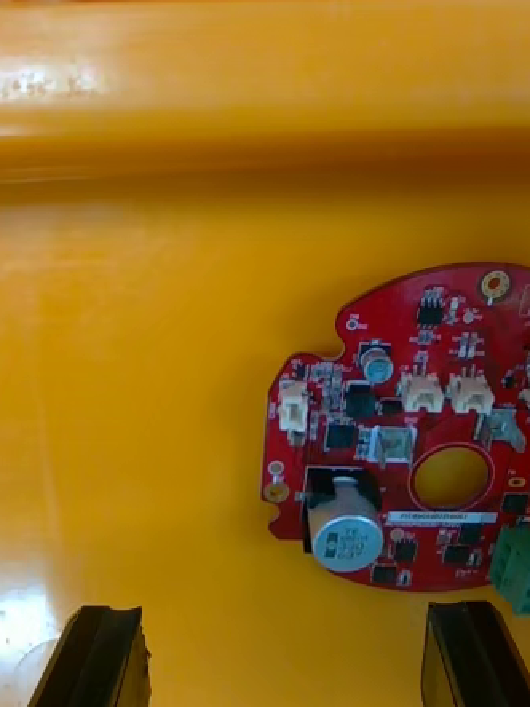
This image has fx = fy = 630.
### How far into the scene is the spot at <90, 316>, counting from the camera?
Depth: 14.3cm.

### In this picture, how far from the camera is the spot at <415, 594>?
Roughly 17.1cm from the viewpoint.

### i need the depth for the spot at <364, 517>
Roughly 13.7cm.

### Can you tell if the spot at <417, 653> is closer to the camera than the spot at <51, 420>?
no

